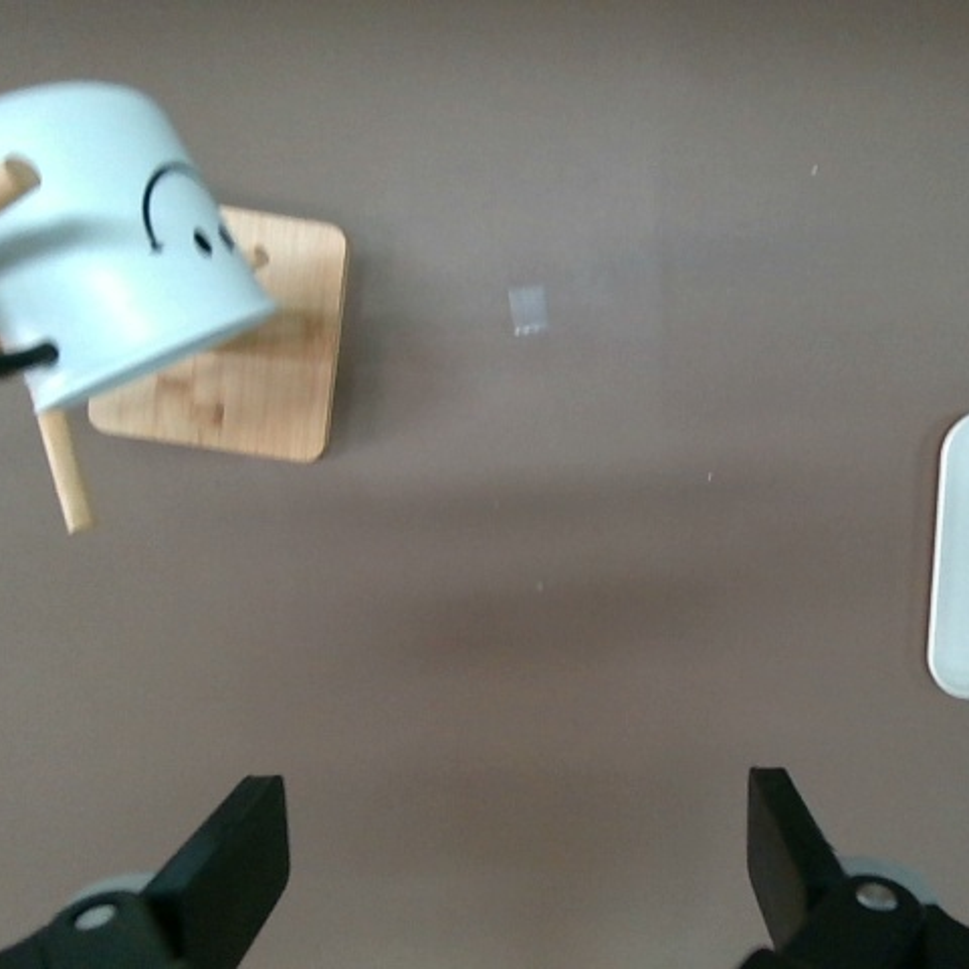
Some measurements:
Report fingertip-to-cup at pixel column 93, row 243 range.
22.3cm.
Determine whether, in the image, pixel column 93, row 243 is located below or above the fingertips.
Above.
